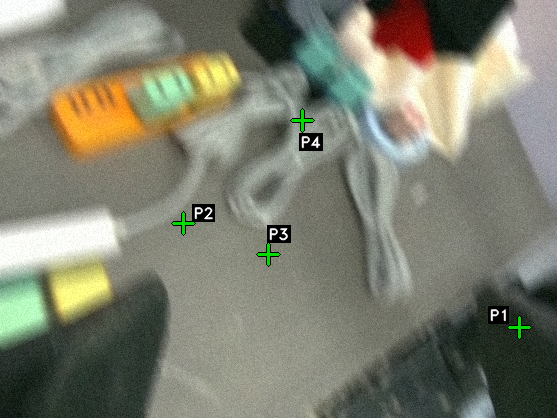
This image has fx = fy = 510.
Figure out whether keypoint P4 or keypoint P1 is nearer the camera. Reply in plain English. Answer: Going with keypoint P1.
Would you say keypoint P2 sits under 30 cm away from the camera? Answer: No.
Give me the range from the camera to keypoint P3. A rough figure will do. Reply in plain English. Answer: It's roughly 53 cm from the lens.
